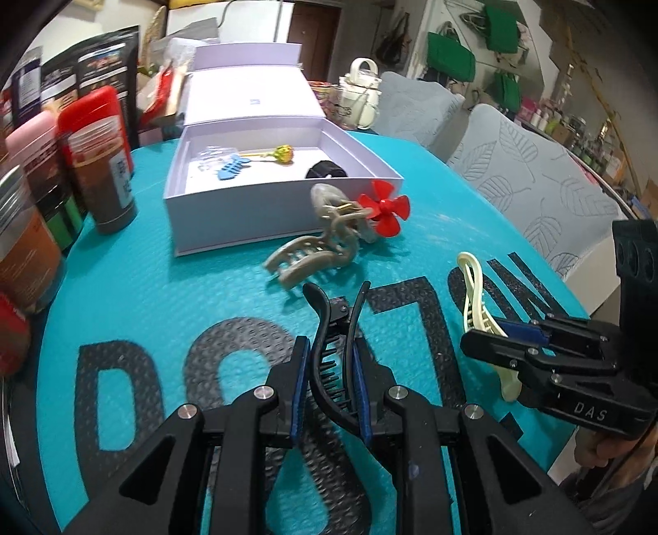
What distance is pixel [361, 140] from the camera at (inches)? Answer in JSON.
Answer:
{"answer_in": 17.5}
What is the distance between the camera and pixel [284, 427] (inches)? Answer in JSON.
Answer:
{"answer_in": 2.7}
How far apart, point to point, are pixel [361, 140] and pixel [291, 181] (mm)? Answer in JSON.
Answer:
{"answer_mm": 336}
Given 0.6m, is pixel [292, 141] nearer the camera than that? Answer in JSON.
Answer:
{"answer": true}
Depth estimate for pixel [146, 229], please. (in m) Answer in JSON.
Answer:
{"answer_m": 0.207}
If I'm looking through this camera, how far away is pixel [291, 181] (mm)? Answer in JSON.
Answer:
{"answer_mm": 188}
